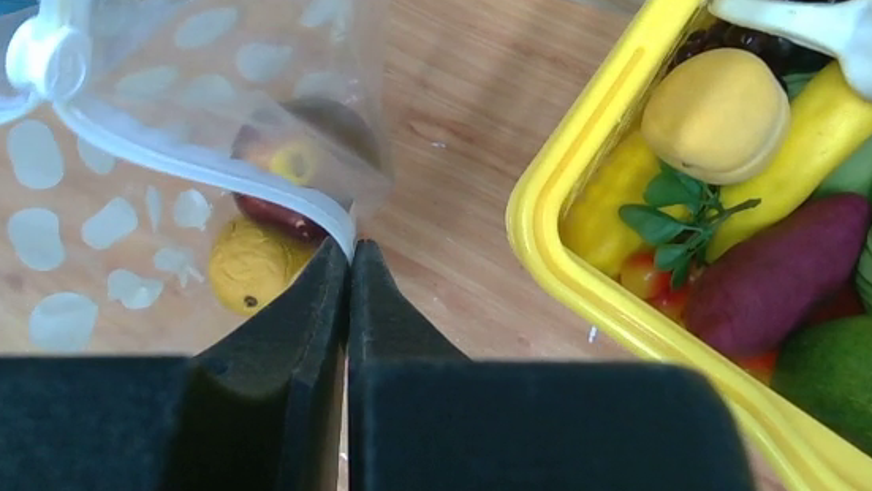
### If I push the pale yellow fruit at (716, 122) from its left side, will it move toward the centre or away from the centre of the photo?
away from the centre

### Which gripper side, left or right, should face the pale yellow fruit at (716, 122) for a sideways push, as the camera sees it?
right

